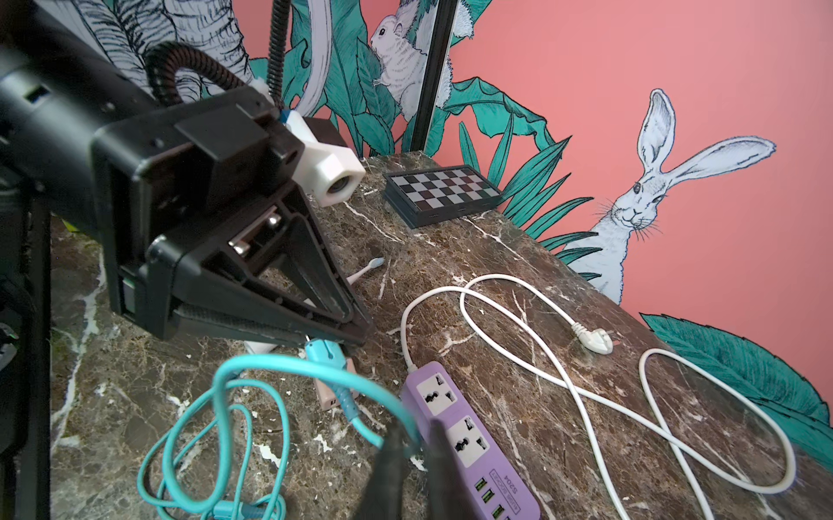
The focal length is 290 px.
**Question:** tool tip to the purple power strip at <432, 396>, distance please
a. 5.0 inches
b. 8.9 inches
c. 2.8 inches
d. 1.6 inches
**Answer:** b.

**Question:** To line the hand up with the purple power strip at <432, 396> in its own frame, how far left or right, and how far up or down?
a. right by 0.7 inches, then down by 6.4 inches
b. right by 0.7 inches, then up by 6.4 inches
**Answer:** a.

